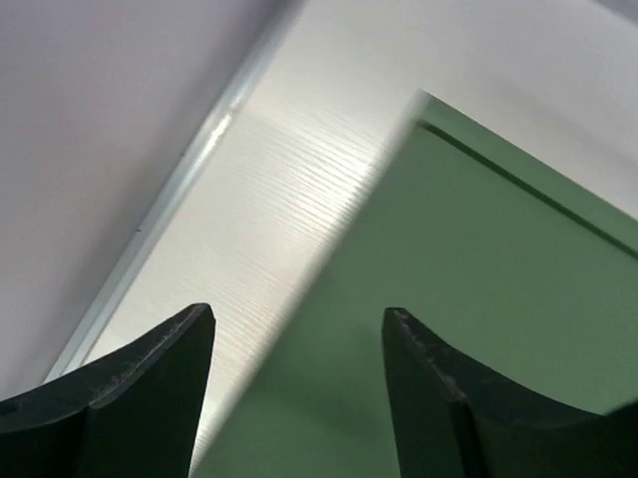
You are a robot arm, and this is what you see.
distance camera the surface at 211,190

Close to 41.4 centimetres.

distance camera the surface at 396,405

Close to 12.7 centimetres.

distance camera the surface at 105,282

Close to 41.5 centimetres.

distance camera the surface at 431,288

Close to 18.5 centimetres.

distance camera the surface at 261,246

Close to 40.7 centimetres.

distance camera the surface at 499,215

Close to 18.7 centimetres.

